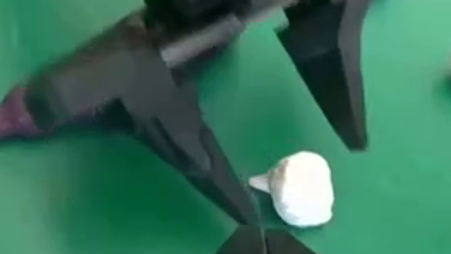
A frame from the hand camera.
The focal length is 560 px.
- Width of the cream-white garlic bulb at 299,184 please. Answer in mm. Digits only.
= 30
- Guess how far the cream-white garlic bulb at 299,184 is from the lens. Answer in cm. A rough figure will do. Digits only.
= 26
